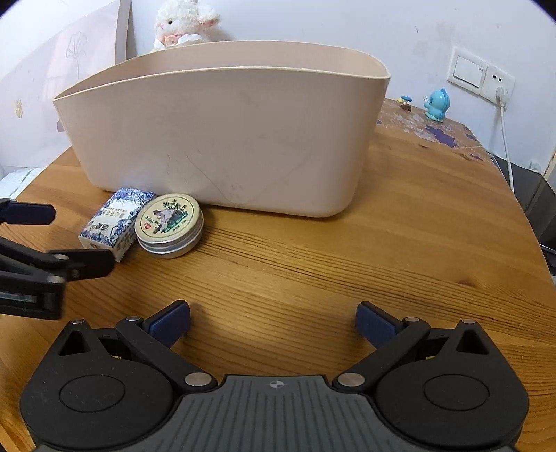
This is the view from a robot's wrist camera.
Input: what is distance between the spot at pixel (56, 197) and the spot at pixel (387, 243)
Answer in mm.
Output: 367
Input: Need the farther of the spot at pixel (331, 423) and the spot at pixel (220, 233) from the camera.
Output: spot at pixel (220, 233)
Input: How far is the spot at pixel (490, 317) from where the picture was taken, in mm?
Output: 145
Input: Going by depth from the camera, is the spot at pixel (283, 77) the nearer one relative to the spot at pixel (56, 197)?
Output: yes
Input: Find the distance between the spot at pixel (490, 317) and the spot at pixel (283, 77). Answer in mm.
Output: 218
